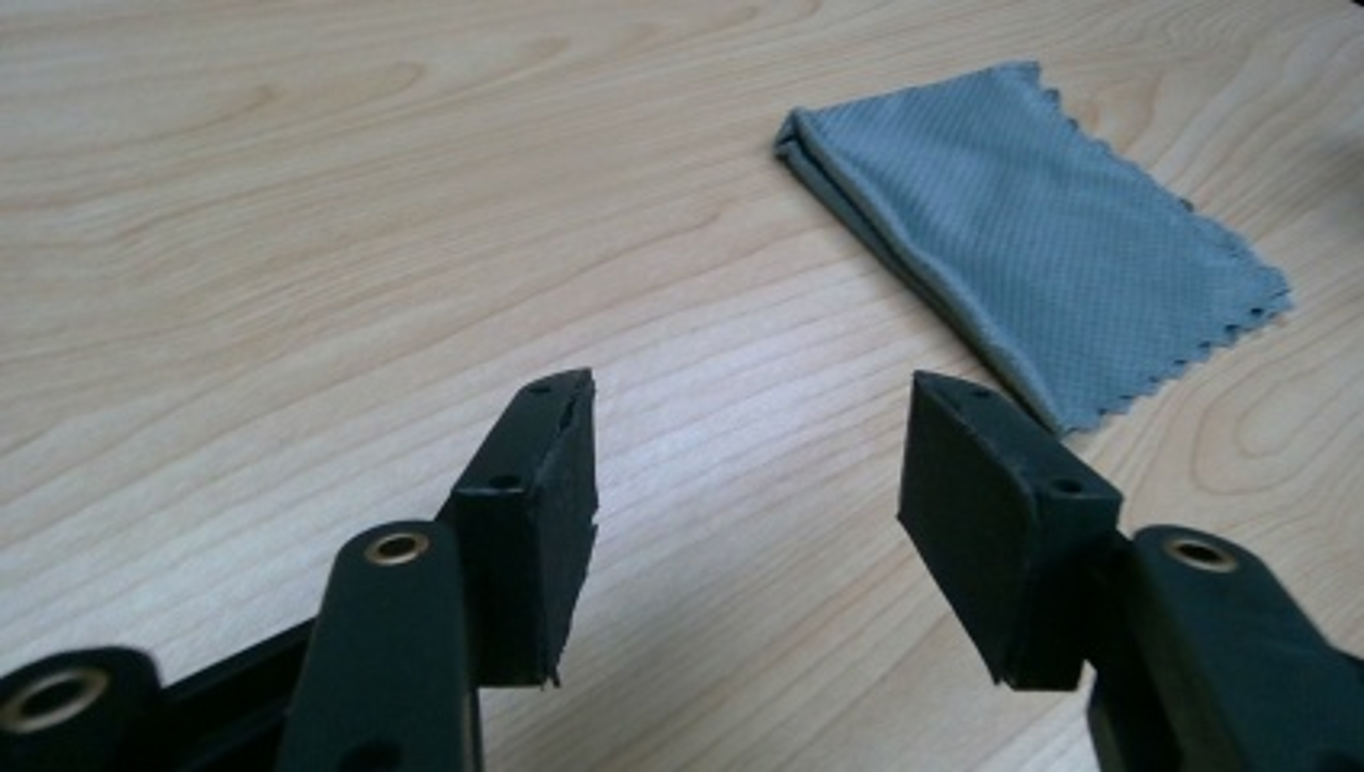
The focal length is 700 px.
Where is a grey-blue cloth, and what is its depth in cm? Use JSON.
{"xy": [1092, 284], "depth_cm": 20.7}
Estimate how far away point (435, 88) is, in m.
0.21
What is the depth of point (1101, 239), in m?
0.22
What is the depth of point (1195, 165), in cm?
26.2
